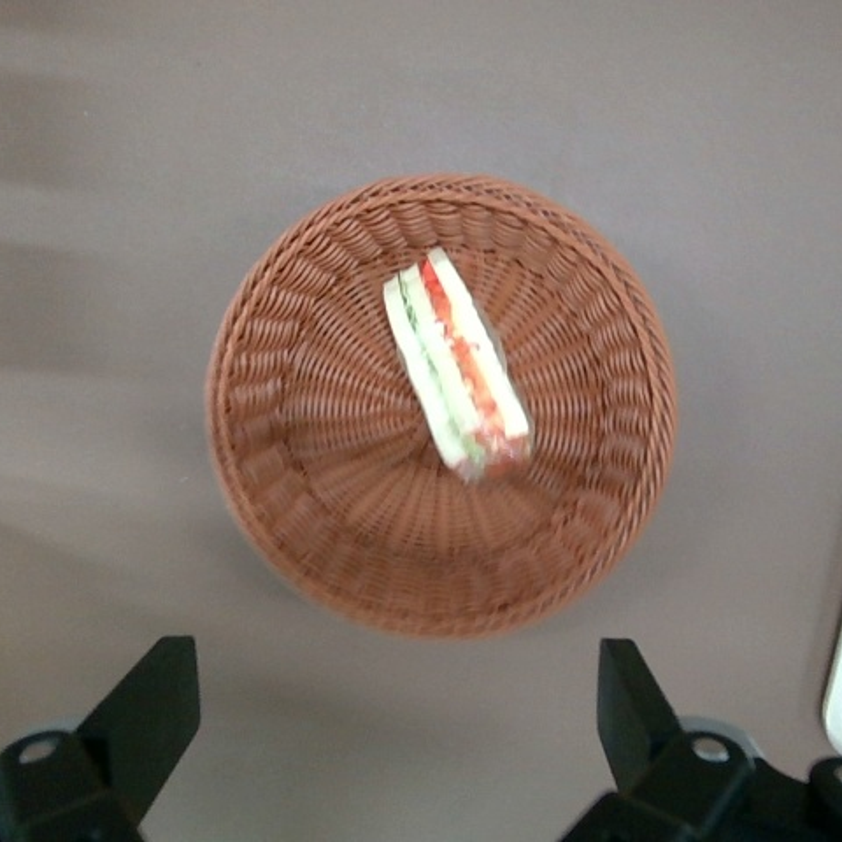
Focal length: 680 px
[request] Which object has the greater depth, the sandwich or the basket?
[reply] the basket
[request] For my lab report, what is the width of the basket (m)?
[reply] about 0.291m
